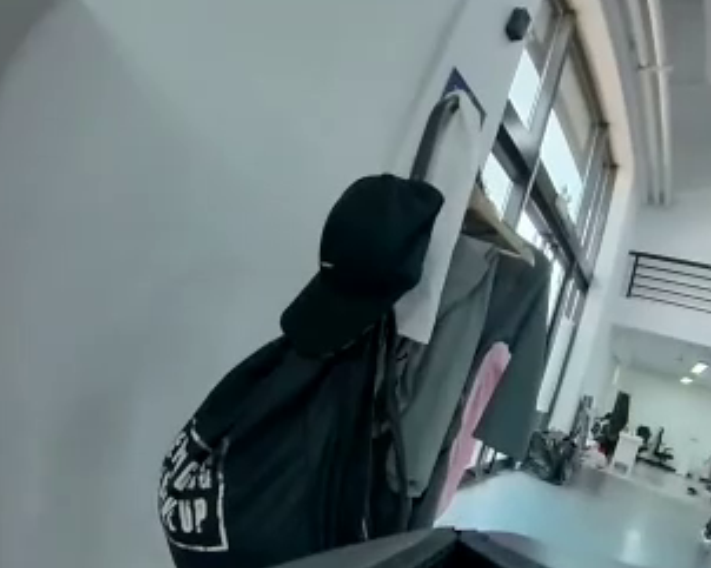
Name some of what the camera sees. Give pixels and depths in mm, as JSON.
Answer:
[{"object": "cap", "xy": [377, 232], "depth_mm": 411}]

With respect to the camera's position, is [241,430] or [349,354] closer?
[241,430]

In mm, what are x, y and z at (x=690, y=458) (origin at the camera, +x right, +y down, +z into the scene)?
(5518, 2749, 3730)

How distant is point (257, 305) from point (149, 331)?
0.288 metres

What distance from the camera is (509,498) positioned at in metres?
2.526

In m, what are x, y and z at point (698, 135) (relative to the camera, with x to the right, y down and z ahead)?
(4.928, -2.629, 3.810)

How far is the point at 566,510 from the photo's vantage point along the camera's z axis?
2.415 meters

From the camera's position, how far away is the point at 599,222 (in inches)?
163.74

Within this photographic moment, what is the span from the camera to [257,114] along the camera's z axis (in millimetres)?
946

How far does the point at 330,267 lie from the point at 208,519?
1.043ft

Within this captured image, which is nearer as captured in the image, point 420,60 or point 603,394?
point 420,60

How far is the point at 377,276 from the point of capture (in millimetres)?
414

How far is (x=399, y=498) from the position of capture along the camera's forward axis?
0.691m

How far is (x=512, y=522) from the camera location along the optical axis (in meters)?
2.085

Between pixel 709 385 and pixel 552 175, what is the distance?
492.4cm

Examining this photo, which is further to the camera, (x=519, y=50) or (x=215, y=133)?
(x=519, y=50)

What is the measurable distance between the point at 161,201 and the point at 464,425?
0.875m

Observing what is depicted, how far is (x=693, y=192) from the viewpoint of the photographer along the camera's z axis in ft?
13.728
